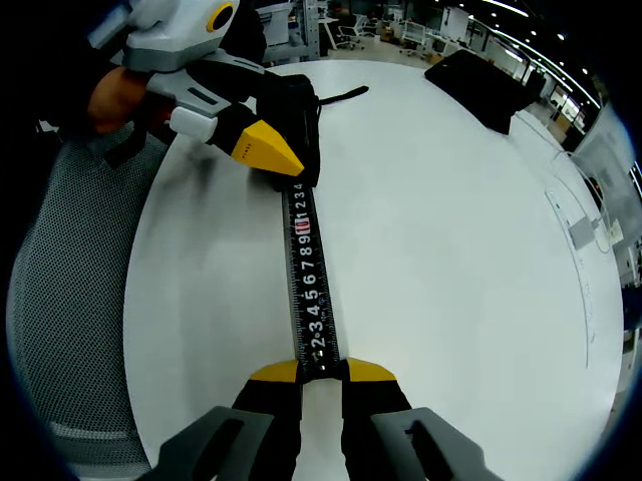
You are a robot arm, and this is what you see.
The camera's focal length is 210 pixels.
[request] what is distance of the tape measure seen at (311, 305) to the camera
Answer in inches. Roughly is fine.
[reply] Approx. 5 inches
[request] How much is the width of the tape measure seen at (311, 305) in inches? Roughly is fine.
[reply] Approx. 1 inch
